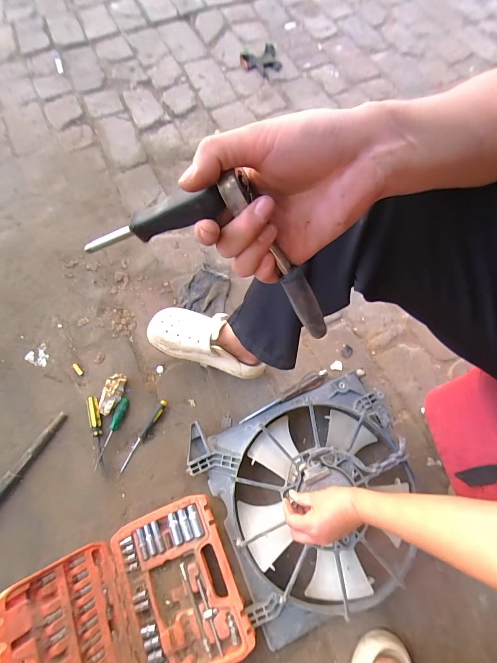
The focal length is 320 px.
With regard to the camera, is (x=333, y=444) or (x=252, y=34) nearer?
(x=333, y=444)

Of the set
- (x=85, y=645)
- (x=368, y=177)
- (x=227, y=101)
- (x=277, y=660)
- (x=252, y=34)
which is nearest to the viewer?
(x=368, y=177)

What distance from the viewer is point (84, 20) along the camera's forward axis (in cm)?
135.9

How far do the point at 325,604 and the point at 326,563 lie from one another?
57 millimetres

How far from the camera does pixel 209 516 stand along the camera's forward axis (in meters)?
0.57

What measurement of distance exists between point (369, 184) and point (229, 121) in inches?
42.07

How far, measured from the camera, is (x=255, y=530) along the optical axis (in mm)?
559

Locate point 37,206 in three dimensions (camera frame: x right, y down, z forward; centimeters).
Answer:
(-60.0, -35.5, 89.8)

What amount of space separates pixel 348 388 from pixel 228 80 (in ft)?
3.80

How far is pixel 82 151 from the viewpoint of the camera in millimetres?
998

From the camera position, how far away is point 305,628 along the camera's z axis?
0.54 m

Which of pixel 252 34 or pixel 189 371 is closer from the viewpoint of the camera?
pixel 189 371

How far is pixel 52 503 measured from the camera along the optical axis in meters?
0.62

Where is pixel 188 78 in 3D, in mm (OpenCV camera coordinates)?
(-219, -920, 1146)

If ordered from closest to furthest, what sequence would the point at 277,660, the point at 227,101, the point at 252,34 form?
the point at 277,660, the point at 227,101, the point at 252,34

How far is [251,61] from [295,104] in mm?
268

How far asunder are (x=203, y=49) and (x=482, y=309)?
142.7 centimetres

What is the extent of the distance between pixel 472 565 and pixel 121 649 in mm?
550

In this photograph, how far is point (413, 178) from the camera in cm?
21.6

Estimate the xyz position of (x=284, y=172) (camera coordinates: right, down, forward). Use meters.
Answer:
(0.022, -0.099, 0.197)

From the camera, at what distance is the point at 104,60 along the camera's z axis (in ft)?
3.95

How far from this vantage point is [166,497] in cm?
62.5

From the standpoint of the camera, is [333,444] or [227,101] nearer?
[333,444]
